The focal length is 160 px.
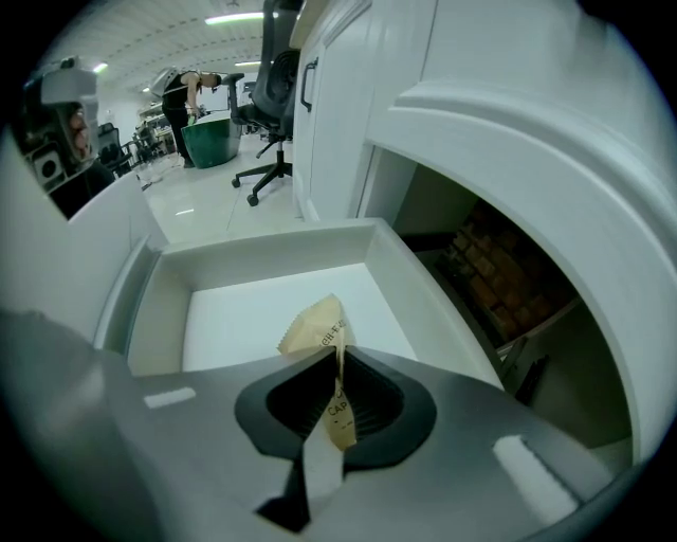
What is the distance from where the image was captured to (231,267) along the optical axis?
0.413 feet

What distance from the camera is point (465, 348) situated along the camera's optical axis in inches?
3.28

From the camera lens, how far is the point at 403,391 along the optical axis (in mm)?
49

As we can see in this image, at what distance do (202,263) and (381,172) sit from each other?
0.183 m

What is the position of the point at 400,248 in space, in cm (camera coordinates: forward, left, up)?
(13.9, -5.6, 1.9)

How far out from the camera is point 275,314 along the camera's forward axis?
128 millimetres

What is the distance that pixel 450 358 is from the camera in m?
0.093

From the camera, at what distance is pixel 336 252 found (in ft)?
0.509

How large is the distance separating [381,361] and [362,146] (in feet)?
0.559

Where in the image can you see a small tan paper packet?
(324, 337)

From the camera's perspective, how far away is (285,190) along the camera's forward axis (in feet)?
3.275

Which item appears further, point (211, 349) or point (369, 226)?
point (369, 226)

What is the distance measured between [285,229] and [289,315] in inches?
2.90

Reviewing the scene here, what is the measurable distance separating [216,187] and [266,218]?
74.8cm

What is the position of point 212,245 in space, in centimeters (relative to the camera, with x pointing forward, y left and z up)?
(10.8, 10.3, 1.9)

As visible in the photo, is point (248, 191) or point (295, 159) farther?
point (248, 191)

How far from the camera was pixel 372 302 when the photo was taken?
0.493ft

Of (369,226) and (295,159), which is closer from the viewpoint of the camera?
(369,226)
